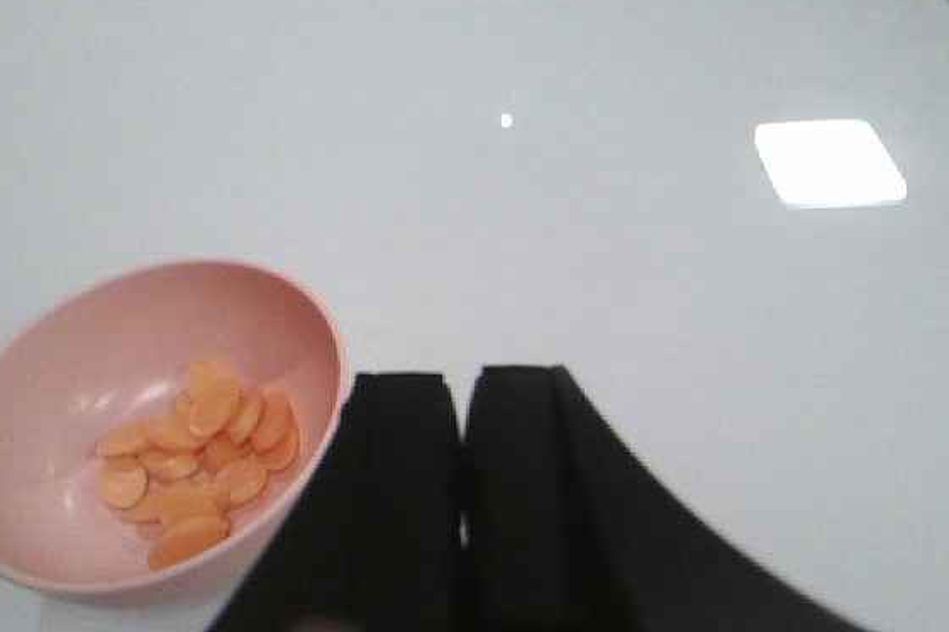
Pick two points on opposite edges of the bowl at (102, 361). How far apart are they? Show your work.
True size ≈ 13.4 cm
Edges: (44, 592), (241, 264)
Size in the image = √((241 - 44)² + (592 - 264)²) = 383 px
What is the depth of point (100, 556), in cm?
29.7
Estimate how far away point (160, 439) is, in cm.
32.2
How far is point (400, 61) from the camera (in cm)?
54.8
